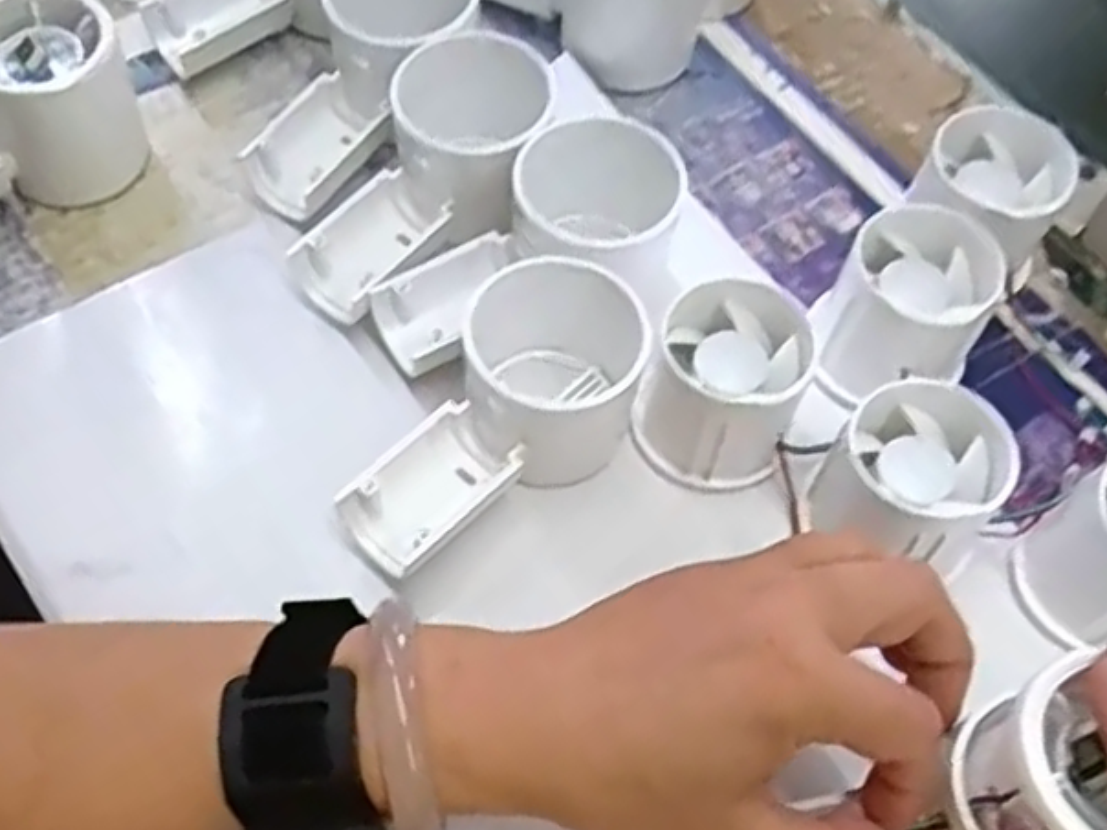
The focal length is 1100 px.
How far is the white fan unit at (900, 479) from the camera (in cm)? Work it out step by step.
Edge pixels: (971, 392), (874, 543)
Actual span ≈ 5.9 cm
Span in the image = √((971 - 874)² + (543 - 392)²) = 179 px
Depth = focal length · actual span / span in the image = 1100 · 5.9 / 179 = 36.3 cm
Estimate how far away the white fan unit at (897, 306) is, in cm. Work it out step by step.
Edge pixels: (964, 214), (846, 407)
Actual span ≈ 8.0 cm
Span in the image = √((964 - 846)² + (407 - 214)²) = 226 px
Depth = focal length · actual span / span in the image = 1100 · 8.0 / 226 = 38.9 cm
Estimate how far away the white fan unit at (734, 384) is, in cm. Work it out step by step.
Edge pixels: (756, 280), (689, 488)
Actual span ≈ 7.5 cm
Span in the image = √((756 - 689)² + (488 - 280)²) = 219 px
Depth = focal length · actual span / span in the image = 1100 · 7.5 / 219 = 37.7 cm
